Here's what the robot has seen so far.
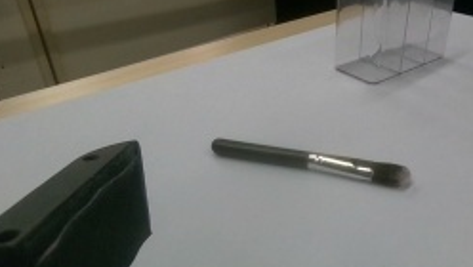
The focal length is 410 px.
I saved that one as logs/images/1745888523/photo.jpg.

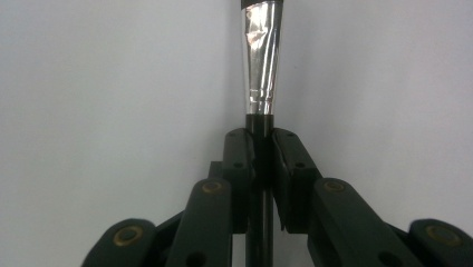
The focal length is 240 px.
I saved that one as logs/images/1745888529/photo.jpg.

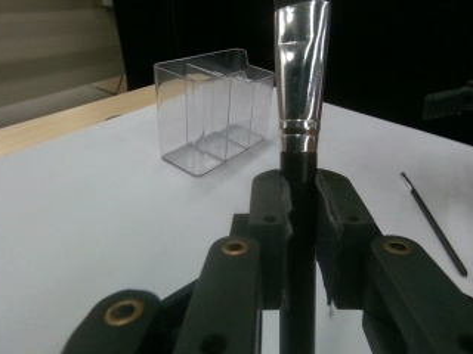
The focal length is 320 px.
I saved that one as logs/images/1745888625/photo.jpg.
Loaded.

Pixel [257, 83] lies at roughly 13 in from the camera.
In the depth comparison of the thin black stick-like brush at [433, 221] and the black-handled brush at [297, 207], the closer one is the black-handled brush.
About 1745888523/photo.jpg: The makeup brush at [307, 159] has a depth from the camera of 11 in.
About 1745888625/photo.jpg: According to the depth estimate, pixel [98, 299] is 8 in from the camera.
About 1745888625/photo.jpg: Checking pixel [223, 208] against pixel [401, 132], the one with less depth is pixel [223, 208].
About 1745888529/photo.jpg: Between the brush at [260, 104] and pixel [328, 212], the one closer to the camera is pixel [328, 212].
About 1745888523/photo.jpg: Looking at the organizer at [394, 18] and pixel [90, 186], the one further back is the organizer at [394, 18].
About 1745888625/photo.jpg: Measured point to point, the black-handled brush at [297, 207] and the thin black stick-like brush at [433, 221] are 11 in apart.
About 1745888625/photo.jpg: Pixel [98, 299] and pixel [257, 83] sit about 10 in from each other.
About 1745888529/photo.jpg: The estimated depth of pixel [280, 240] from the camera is 4 in.
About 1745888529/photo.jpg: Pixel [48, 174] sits 4 in from the camera.
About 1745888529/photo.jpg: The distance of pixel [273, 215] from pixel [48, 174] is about 4 in.
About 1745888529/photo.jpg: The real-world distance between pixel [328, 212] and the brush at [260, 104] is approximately 2 in.
